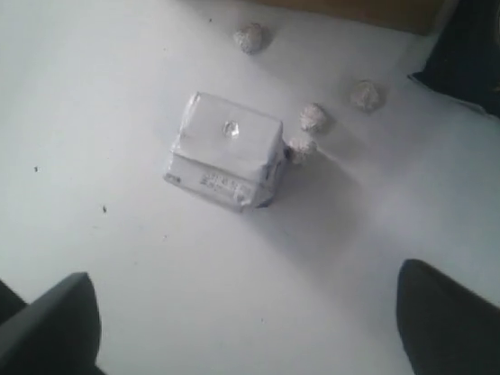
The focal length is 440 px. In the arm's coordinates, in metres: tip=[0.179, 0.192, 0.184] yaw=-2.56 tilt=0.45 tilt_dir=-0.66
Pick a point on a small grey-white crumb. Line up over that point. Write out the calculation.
Small grey-white crumb: pixel (250, 36)
Spot straight below the gripper: (274, 265)
Gap right in the picture ~ -0.020 m
Gap up in the picture ~ 0.155 m
Picture right, in the arm's axes = (cos(yaw), sin(yaw)) = (cos(-2.56), sin(-2.56)) = (-0.836, -0.549)
Picture up, in the arm's axes = (-sin(yaw), cos(yaw)) = (0.549, -0.836)
Move = gap right * picture right + gap up * picture up = -0.020 * (-0.836, -0.549) + 0.155 * (0.549, -0.836) = (0.102, -0.119) m
New position = tip + move = (0.179, 0.192) + (0.102, -0.119) = (0.281, 0.073) m
Length of the move = sqrt(0.102**2 + (-0.119)**2) = 0.157 m
Lined up before moving (within 0.02 m)? 0.157 >= 0.02, so no
